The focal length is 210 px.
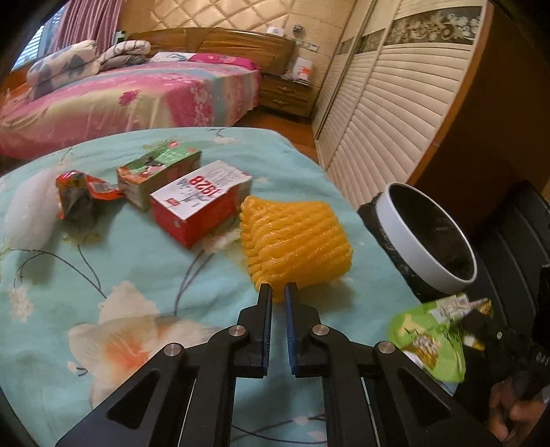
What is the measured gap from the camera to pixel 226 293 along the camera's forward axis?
0.140m

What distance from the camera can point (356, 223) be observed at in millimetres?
233

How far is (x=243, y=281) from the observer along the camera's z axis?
14.9 cm

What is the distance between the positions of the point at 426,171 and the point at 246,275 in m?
0.438

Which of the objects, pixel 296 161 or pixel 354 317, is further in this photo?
pixel 296 161

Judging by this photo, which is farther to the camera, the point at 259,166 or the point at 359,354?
the point at 259,166

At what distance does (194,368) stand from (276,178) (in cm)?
21.0

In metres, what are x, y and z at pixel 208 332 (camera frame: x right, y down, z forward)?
(-0.045, 0.057, 0.122)

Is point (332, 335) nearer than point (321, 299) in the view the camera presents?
Yes

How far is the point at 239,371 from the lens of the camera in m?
0.065

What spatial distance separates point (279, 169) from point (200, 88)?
540mm

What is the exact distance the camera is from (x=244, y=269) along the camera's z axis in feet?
0.512

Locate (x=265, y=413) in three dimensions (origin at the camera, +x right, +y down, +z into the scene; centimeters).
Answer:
(-0.9, 10.5, 10.1)

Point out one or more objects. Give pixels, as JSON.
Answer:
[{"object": "red-and-white carton", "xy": [201, 201]}]

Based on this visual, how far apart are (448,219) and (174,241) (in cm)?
41.8

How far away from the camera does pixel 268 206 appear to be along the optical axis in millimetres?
147

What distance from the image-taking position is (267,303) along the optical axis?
0.325 ft

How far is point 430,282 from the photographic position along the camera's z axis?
217 mm
